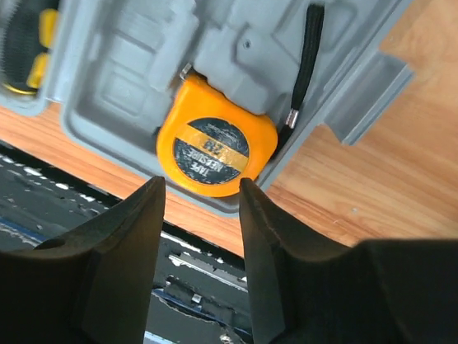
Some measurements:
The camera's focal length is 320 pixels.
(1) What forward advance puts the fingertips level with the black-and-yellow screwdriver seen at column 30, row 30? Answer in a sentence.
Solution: The forward distance from the fingertips along the tool axis to the black-and-yellow screwdriver seen at column 30, row 30 is 5.7 centimeters.
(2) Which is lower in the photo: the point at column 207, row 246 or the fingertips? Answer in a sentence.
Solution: The point at column 207, row 246 is lower in the photo.
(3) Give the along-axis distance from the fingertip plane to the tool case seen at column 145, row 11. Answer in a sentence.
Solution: Along the gripper's pointing direction, the tool case seen at column 145, row 11 lies ahead of the fingertips by 7.3 centimeters.
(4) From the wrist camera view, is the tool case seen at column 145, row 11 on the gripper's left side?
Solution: yes
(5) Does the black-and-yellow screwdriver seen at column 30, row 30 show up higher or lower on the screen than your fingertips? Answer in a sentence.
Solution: The black-and-yellow screwdriver seen at column 30, row 30 is higher in the photo.
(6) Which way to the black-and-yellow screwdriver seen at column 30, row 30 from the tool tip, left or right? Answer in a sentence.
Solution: In the photo, the black-and-yellow screwdriver seen at column 30, row 30 is found to the left of the gripper.
